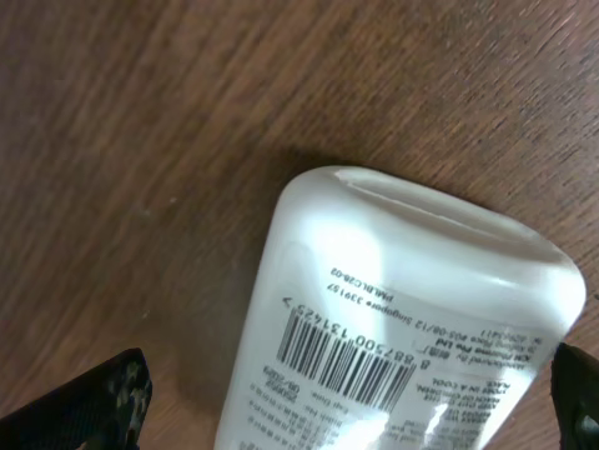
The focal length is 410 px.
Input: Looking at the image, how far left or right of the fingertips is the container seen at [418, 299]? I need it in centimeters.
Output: Estimate: 1.5cm to the right.
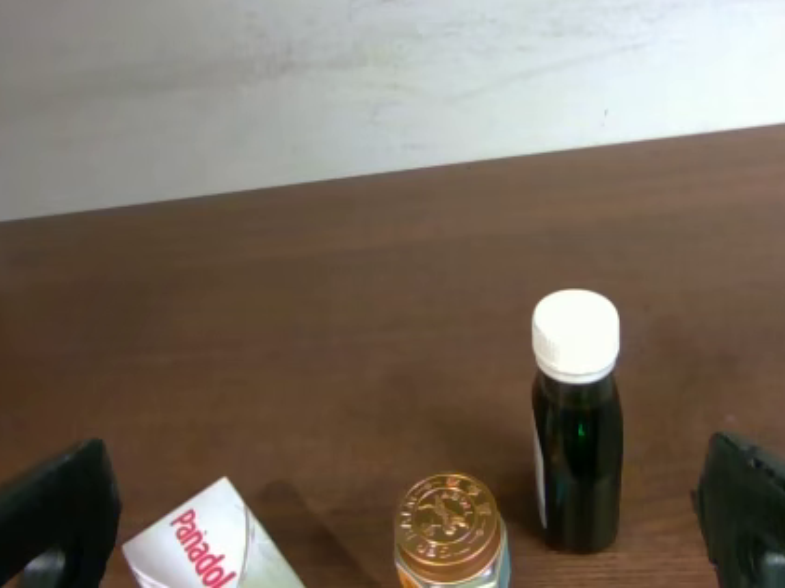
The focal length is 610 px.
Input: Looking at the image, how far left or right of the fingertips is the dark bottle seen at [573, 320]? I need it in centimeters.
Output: Estimate: 5.7cm to the right.
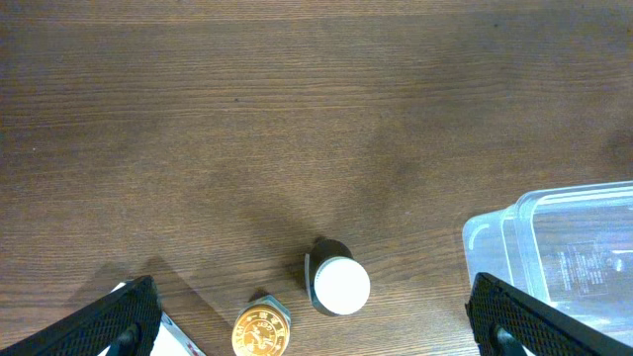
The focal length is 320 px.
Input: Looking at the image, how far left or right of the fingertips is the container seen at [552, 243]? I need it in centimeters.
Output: Estimate: 22.6cm to the right.
